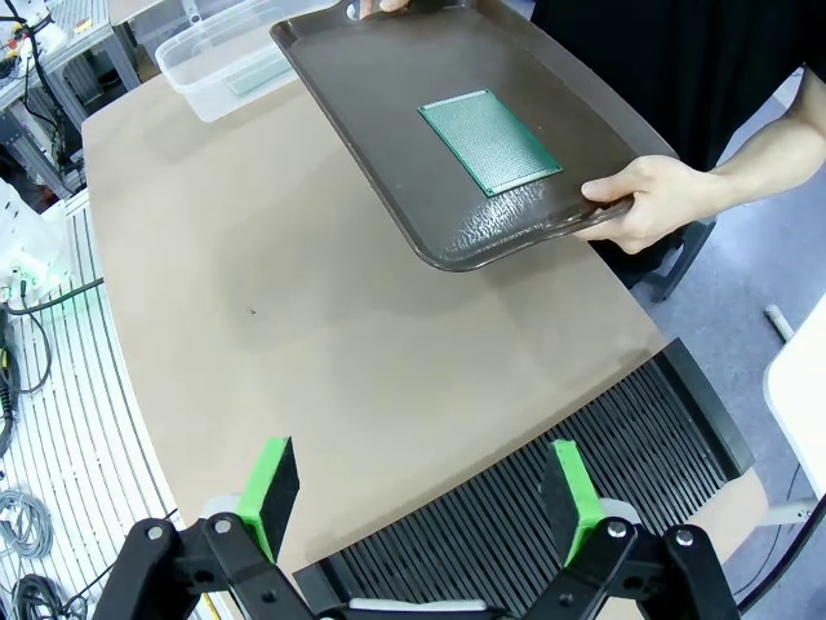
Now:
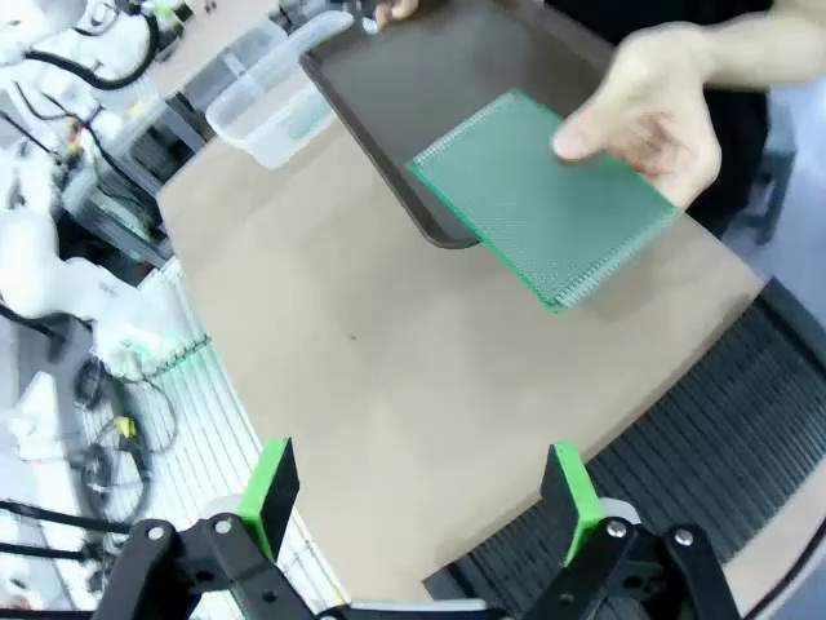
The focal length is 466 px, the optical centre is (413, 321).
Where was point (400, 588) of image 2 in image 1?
hidden
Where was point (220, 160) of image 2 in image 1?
[155, 101]
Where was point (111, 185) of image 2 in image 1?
[35, 102]
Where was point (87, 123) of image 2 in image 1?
[32, 32]
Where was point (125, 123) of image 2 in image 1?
[68, 40]
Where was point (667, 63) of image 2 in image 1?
moved
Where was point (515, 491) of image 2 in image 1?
[395, 496]
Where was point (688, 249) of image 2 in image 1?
[601, 295]
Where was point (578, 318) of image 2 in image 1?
[482, 338]
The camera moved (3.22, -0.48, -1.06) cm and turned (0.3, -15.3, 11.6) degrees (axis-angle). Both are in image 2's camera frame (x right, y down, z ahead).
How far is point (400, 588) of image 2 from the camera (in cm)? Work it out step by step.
Match in image 1: hidden, so can't triangulate
Estimated depth ≈ 45.1 cm
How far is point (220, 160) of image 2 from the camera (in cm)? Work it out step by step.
Match in image 1: (155, 101)
Lens distortion: too large to triangulate
Estimated depth ≈ 84.5 cm
